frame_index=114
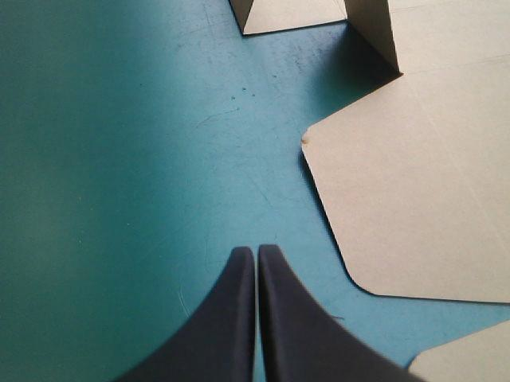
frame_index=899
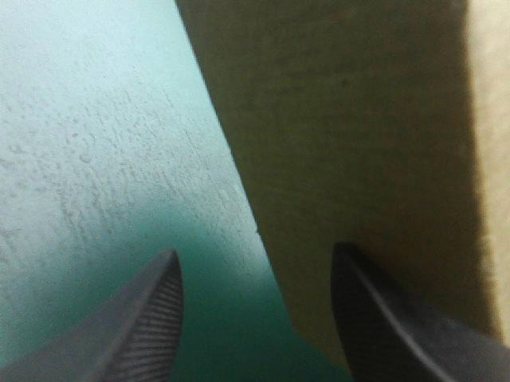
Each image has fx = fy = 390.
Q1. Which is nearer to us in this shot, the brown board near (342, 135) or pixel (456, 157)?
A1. pixel (456, 157)

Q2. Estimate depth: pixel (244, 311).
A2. 36 centimetres

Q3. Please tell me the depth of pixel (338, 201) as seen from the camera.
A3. 11 centimetres

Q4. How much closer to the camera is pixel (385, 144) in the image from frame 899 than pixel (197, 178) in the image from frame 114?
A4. 19 centimetres

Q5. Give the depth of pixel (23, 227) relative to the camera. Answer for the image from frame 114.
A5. 26 centimetres

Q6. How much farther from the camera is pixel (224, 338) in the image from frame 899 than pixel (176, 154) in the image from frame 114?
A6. 5 centimetres

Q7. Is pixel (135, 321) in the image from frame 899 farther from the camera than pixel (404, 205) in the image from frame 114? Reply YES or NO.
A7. NO

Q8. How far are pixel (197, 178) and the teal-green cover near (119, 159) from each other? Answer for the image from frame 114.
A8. 6 centimetres

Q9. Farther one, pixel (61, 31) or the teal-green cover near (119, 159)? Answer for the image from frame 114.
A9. pixel (61, 31)

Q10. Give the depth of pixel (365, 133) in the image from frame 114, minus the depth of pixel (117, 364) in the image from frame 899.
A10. 24 centimetres

